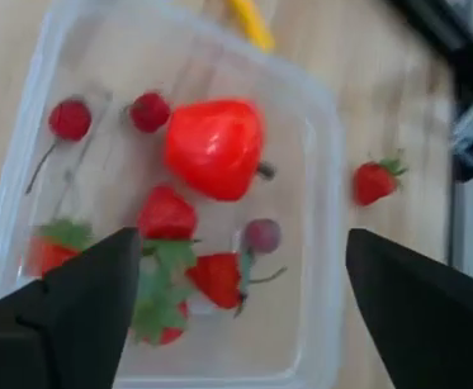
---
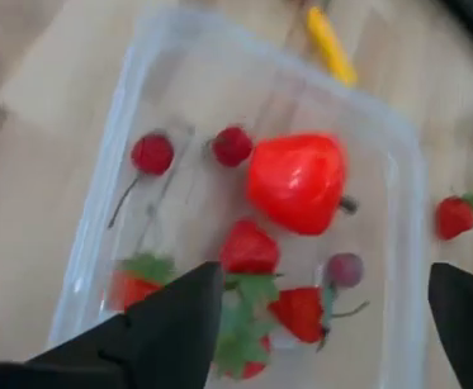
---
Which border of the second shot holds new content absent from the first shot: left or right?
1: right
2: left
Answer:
2
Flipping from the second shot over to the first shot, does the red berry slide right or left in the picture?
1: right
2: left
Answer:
2
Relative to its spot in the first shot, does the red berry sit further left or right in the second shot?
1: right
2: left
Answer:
1
